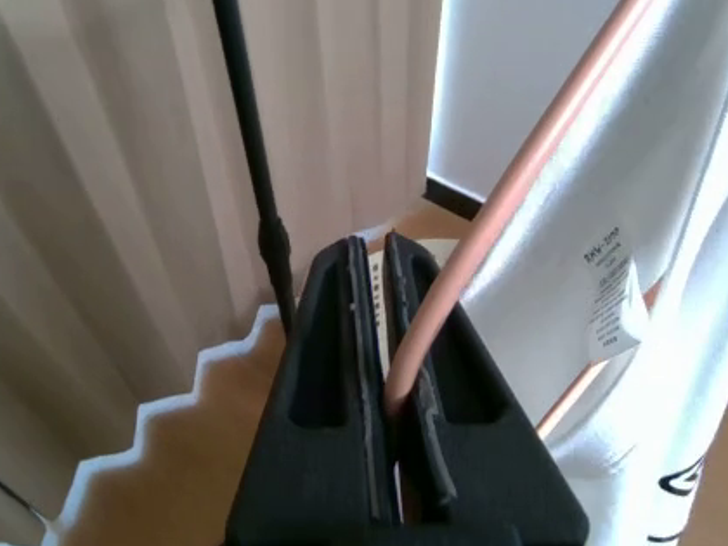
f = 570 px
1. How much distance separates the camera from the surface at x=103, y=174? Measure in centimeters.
around 92.1 cm
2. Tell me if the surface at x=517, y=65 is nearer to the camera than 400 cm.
yes
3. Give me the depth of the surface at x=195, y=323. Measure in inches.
around 51.3 in
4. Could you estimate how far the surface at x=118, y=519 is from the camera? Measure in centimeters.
around 126.4 cm
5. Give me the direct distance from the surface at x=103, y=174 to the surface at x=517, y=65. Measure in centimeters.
around 116.3 cm
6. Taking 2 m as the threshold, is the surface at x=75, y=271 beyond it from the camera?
no
